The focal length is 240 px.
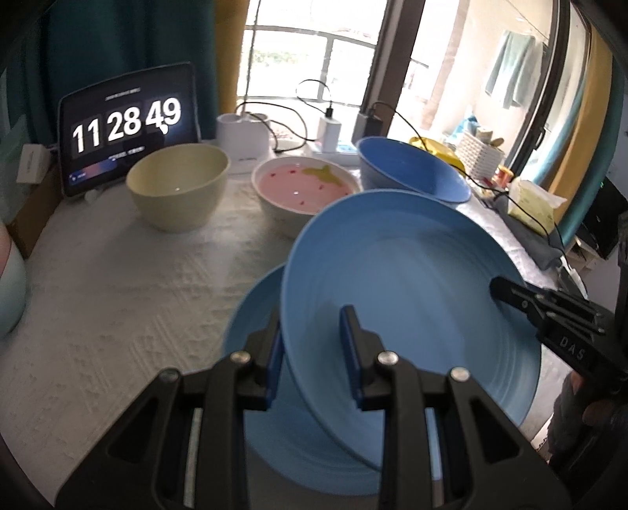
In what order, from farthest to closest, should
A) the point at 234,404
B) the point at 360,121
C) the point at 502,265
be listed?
the point at 360,121 → the point at 502,265 → the point at 234,404

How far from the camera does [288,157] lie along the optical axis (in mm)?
279

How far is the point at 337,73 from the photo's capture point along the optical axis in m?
1.548

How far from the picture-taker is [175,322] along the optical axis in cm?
17.2

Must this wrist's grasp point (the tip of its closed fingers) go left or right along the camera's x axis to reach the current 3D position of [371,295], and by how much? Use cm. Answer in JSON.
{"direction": "right", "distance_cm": 3.7}

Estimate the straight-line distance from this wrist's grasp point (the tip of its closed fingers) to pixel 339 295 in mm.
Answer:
21

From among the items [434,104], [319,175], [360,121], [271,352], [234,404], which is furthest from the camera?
[434,104]

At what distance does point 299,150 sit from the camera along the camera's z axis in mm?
416

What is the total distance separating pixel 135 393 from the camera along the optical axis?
0.401 feet

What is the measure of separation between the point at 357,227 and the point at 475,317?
109mm

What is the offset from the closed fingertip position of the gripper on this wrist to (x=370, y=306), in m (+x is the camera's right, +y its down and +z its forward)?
(0.035, -0.004, 0.007)

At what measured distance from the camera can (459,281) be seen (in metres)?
0.154

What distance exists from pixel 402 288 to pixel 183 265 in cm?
19.5

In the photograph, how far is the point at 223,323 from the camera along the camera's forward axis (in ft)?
0.600

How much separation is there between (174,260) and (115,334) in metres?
0.096

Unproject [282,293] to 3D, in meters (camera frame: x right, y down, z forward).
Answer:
(-0.013, 0.018, 0.105)

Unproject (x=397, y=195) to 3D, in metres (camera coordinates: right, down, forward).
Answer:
(0.065, -0.044, 0.170)

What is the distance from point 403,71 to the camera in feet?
1.386

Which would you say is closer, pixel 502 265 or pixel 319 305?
pixel 319 305

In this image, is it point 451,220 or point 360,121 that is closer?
point 451,220

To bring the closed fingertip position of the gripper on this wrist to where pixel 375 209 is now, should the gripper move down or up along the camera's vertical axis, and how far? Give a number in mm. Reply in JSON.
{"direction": "up", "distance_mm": 67}

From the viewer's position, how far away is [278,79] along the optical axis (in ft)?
4.897

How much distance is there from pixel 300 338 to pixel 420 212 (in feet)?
0.439

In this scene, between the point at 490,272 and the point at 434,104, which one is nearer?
the point at 490,272

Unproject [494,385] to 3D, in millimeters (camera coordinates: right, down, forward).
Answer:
(121, 87, 106)

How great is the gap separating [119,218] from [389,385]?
0.328 metres
